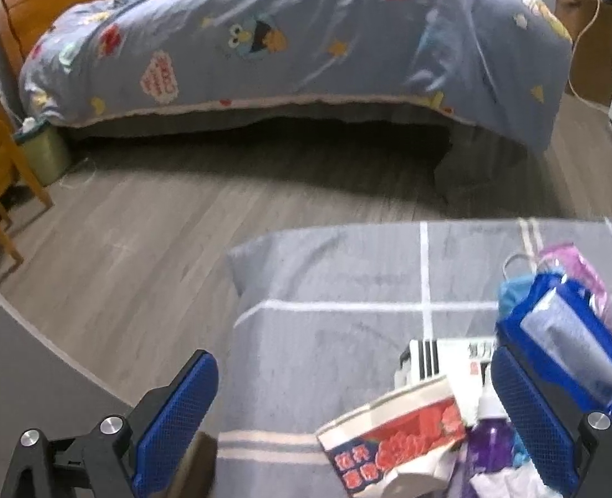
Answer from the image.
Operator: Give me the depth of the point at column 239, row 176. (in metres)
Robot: about 0.89 m
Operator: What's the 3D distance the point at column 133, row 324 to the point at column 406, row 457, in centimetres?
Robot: about 60 cm
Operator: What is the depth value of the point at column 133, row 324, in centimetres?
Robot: about 61 cm
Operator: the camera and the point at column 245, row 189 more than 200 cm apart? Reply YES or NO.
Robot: NO
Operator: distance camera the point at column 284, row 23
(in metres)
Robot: about 0.61 m
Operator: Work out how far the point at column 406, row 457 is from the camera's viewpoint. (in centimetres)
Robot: about 18 cm
